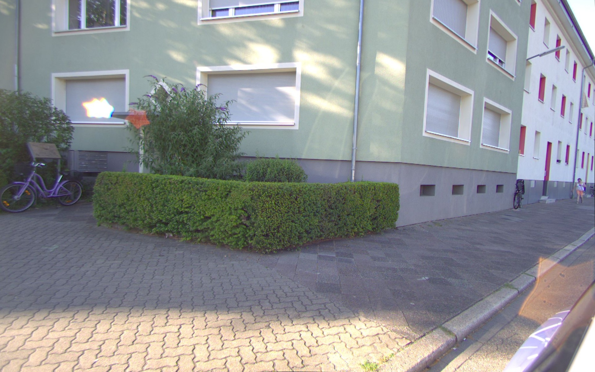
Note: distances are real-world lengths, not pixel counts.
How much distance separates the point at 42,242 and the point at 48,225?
1259 mm

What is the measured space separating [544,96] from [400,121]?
1496cm

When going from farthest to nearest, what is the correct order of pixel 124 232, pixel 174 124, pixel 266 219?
pixel 174 124 → pixel 124 232 → pixel 266 219

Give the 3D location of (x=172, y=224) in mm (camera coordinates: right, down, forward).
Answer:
(-2044, 679, 5211)

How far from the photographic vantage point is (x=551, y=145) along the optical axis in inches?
747

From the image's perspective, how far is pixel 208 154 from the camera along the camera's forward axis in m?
6.21

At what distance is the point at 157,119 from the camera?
622 centimetres

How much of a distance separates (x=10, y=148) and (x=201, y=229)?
555 centimetres

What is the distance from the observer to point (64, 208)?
7478 millimetres

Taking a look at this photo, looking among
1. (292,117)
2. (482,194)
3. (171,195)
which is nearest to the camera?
(171,195)

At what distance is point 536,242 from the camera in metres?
7.03

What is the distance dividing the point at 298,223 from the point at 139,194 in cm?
284

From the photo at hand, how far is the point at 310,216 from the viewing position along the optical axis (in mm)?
5341

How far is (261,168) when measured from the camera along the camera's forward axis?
6249 millimetres

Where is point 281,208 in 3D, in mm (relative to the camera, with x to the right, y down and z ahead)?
(-191, 395, 4911)

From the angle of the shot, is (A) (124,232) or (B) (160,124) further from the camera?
(B) (160,124)

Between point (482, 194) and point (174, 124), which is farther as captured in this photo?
point (482, 194)

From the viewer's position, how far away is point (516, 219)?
34.6 feet

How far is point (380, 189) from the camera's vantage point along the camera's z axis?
677cm

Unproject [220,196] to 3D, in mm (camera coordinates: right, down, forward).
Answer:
(-1169, 217, 4909)

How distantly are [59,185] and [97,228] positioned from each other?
3.17m

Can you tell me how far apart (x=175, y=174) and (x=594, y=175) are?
39797 mm

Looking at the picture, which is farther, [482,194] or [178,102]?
[482,194]
